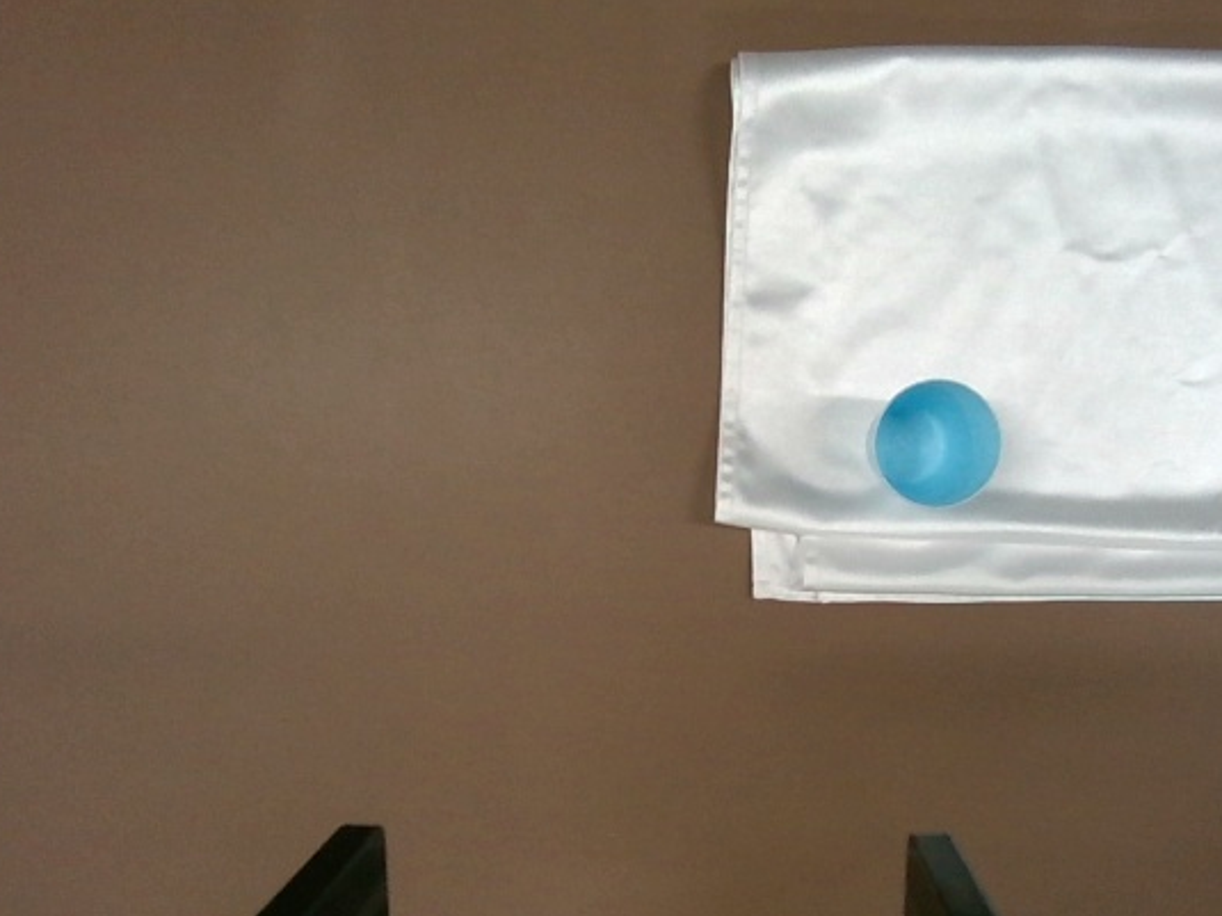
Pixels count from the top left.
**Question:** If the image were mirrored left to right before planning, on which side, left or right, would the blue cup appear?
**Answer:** left

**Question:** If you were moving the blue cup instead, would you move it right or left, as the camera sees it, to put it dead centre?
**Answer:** left

